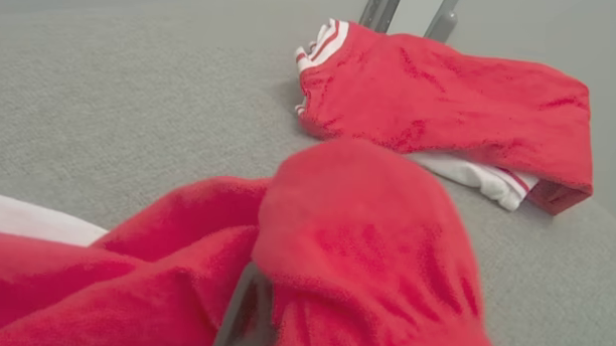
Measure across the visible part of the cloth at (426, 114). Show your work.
True size ~ 20.1 cm
Endpoints: (301, 87), (589, 151)
Size in pixels = sqrt((589 - 301)**2 + (151 - 87)**2) = 295 px
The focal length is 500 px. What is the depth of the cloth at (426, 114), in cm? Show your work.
Depth = focal length * true size / size in pixels = 500 * 20.1 / 295 = 34.1 cm
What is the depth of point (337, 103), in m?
0.32
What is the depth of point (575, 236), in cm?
34.1
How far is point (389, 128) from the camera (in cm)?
31.4
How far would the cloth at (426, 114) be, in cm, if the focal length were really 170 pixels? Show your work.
Depth = focal length * true size / size in pixels = 170 * 20.1 / 295 = 11.6 cm
